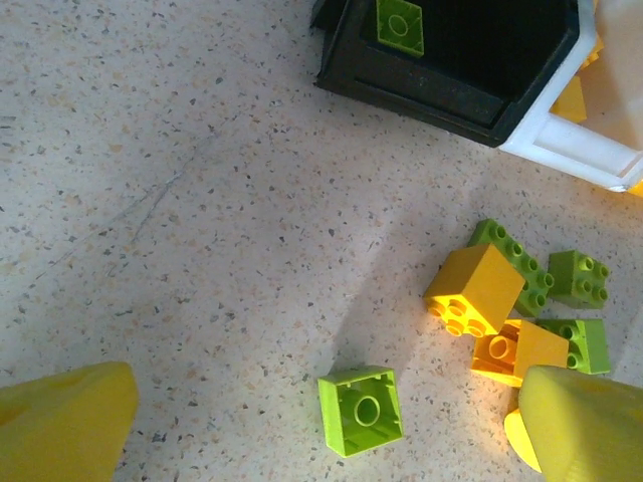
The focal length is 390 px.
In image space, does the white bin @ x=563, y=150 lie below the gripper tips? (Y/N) N
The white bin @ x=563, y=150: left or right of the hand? right
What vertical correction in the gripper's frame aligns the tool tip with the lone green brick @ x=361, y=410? 7.8 cm down
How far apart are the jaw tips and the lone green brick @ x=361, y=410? 9.8 cm
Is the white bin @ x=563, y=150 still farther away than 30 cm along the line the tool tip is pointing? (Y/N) N
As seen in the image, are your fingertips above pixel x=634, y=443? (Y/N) Y
